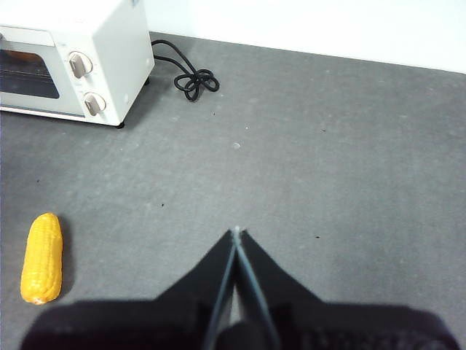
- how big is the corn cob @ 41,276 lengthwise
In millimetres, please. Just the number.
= 122
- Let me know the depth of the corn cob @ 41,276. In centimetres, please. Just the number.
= 40.5
